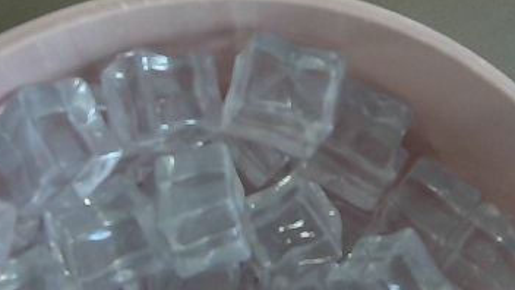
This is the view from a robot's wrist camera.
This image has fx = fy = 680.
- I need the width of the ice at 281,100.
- 2.6 cm
